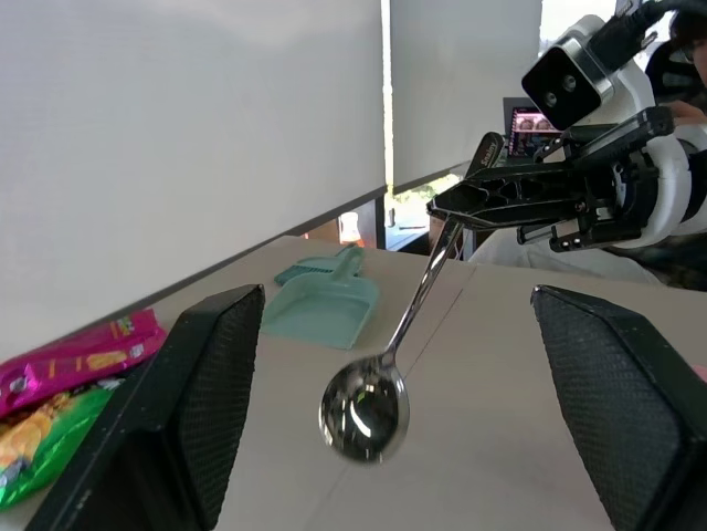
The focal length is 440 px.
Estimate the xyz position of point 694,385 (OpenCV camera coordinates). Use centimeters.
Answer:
(4.9, 1.7, 6.2)

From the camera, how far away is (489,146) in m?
0.233

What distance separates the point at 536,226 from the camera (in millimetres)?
230

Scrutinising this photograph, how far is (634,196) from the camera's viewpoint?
21.4 centimetres

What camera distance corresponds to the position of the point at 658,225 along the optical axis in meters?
0.217

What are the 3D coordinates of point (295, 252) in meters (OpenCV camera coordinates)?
(-0.109, -0.028, 0.815)

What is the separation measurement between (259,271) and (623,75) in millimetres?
616

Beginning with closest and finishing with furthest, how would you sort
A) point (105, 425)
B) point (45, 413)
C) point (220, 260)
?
point (105, 425) < point (45, 413) < point (220, 260)

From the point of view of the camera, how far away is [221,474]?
0.073m

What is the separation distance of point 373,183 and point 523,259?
2.215ft

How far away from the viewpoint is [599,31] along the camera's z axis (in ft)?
0.723

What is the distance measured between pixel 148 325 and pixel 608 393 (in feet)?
1.753

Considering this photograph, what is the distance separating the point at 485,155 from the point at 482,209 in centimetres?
3.4

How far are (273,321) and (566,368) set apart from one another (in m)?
0.522

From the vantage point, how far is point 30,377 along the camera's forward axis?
0.407m

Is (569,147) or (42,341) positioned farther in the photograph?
(42,341)

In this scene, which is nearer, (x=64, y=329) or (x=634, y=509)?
(x=634, y=509)

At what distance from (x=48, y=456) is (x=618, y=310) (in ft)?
1.377

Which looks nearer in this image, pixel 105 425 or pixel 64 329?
pixel 105 425

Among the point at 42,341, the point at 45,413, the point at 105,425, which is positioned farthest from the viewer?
the point at 42,341

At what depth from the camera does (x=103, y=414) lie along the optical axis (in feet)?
0.197

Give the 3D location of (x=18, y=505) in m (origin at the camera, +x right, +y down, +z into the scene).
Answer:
(-0.255, 0.180, 0.326)

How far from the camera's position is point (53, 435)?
354mm
